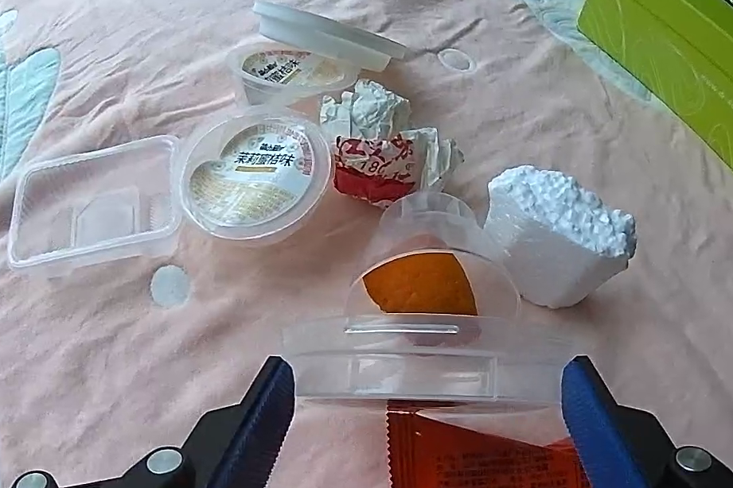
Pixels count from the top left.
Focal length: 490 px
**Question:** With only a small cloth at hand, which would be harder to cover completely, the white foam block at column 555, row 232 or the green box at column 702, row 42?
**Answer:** The green box.

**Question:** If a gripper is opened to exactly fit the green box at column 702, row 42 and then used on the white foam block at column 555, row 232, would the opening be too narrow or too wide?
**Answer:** Too wide.

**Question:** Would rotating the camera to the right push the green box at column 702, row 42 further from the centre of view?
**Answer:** No.

